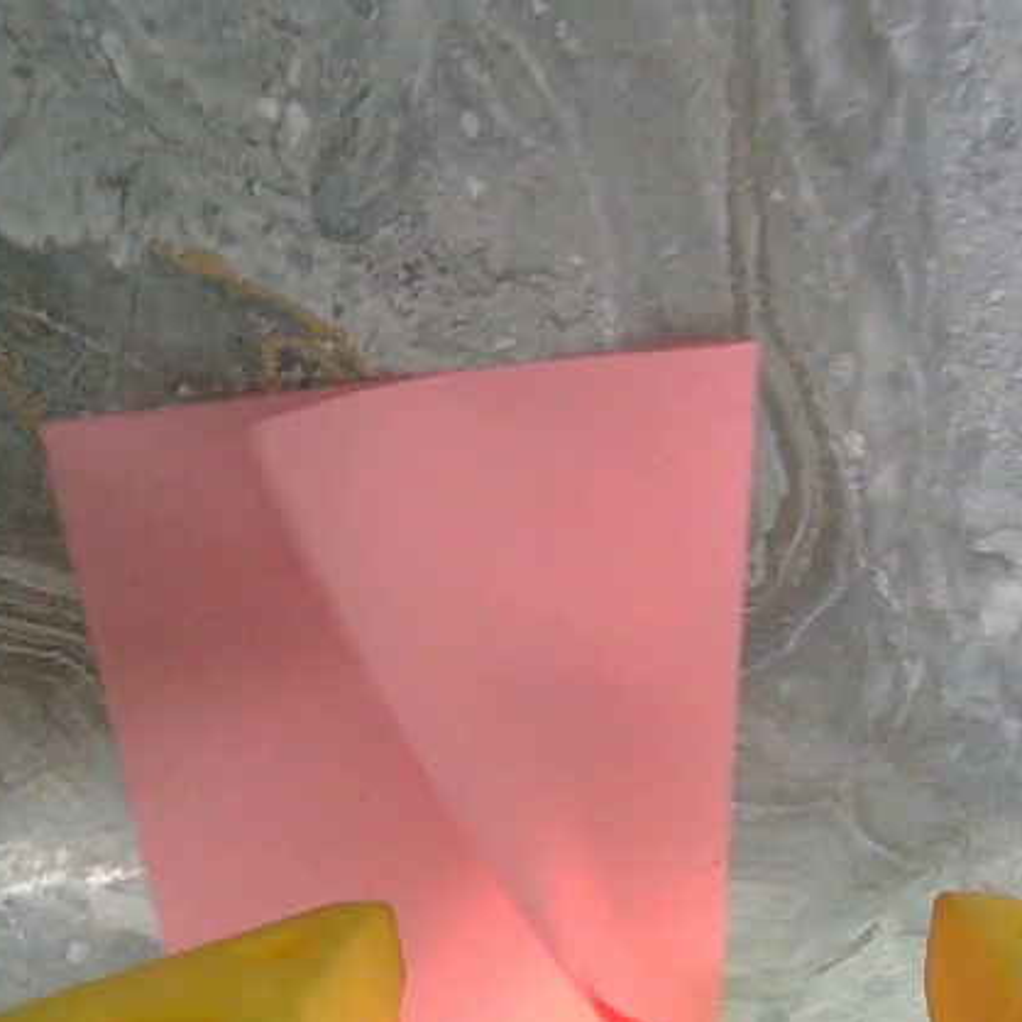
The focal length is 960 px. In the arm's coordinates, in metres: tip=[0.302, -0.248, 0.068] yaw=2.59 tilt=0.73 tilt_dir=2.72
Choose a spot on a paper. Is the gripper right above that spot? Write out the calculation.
Paper: at (419, 624)
Spot straight below the gripper: (393, 739)
Offset right in the image ≈ 0.005 m
Offset up in the image ≈ 0.015 m
Image right, in the arm's axes = (cos(yaw), sin(yaw)) = (cos(2.59), sin(2.59)) = (-0.852, 0.524)
Image up, in the arm's axes = (-sin(yaw), cos(yaw)) = (-0.524, -0.852)
Move = offset right × image right + offset up × image up = 0.005 × (-0.852, 0.524) + 0.015 × (-0.524, -0.852) = (-0.012, -0.010) m
Goal = tip + move = (0.302, -0.248) + (-0.012, -0.010) = (0.290, -0.258) m
Distance to move = √((-0.012)² + (-0.010)²) = 0.016 m
Lined up (within 0.02 m)? 0.016 < 0.02, so yes
